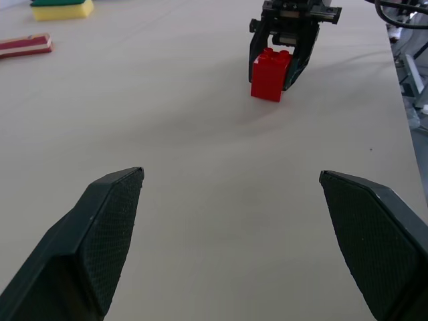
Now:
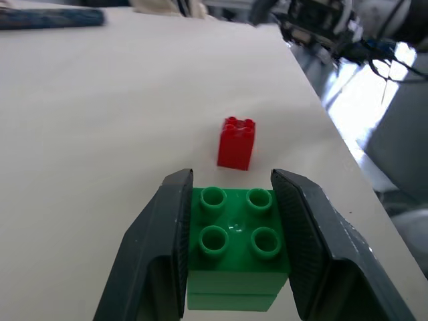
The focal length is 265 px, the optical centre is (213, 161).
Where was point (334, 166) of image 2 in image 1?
[384, 110]
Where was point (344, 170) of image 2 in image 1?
[393, 115]
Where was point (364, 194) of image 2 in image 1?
[407, 137]
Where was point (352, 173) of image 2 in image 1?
[402, 118]
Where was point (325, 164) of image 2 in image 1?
[373, 108]
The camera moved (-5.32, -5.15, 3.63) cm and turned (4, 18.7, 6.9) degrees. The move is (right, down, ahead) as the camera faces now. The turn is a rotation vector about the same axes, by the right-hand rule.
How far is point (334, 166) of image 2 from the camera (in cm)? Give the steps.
In image 1: (384, 110)
Lens distortion: small
Without the rotation = (384, 110) rotated by (-4, -18.7, -6.9) degrees = (274, 122)
Disparity in x = 274 - 334 = -60 px
Pixels from centre = 274 - 213 = 61 px
Depth = (focal length * move right - pixels from centre * move ahead) / disparity = (265 * (-5.32) - 61 * 3.63) / (-60) = (-1409.8 - 221.43) / (-60) = -1631.23 / (-60) = 27.2 cm
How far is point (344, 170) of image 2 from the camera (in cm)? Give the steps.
In image 1: (393, 115)
Lens distortion: small
Without the rotation = (393, 115) rotated by (-4, -18.7, -6.9) degrees = (281, 126)
Disparity in x = 281 - 344 = -63 px
Pixels from centre = 281 - 213 = 68 px
Depth = (focal length * move right - pixels from centre * move ahead) / disparity = (265 * (-5.32) - 68 * 3.63) / (-63) = (-1409.8 - 246.84) / (-63) = -1656.64 / (-63) = 26.3 cm
